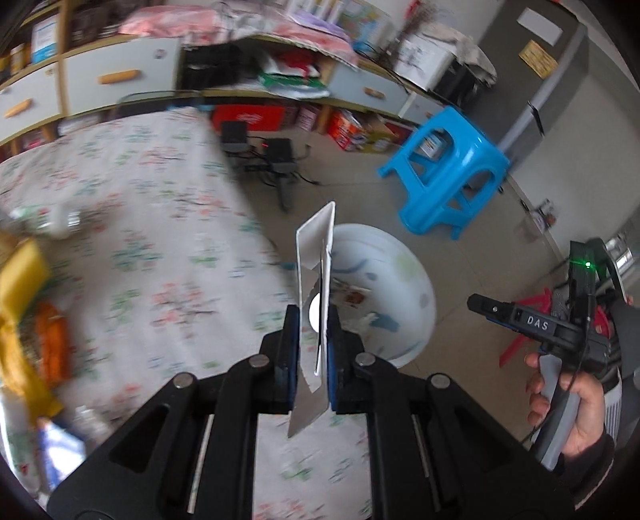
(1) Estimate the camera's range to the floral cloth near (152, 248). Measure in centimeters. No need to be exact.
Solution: About 19 centimeters.
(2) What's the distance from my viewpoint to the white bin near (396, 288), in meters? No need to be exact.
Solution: About 0.36 meters.
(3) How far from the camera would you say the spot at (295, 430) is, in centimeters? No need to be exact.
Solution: About 10 centimeters.
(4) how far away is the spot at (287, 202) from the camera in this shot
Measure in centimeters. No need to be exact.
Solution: About 70 centimeters.
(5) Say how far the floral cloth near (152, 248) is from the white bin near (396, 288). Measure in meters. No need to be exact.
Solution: About 0.33 meters.
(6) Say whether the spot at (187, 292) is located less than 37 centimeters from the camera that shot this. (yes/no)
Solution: Yes.
